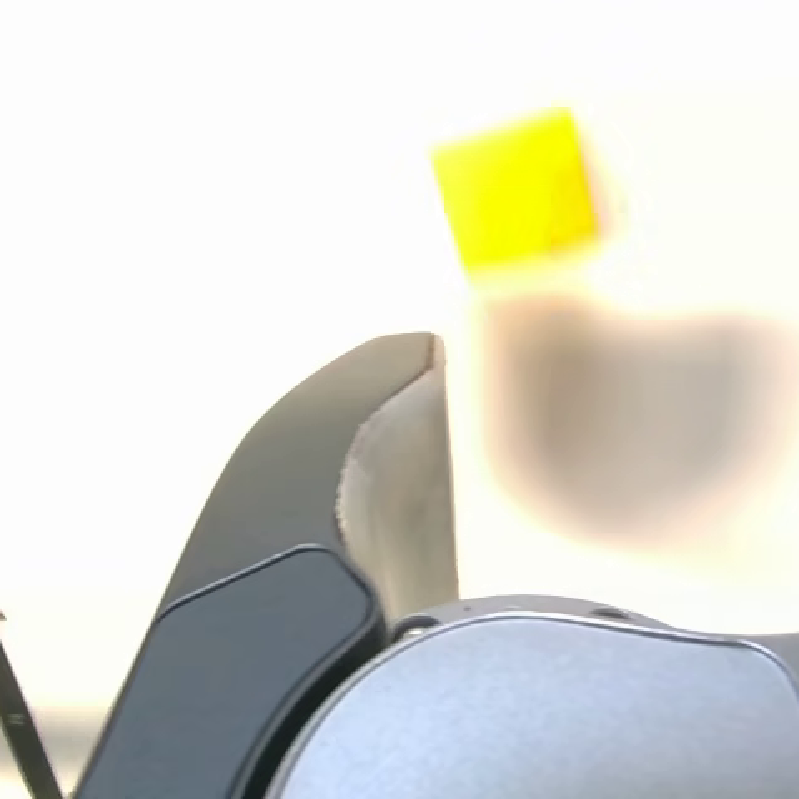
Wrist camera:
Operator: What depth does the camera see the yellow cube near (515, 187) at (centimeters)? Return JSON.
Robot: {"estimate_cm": 21.3}
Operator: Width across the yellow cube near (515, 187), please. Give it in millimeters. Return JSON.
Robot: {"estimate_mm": 47}
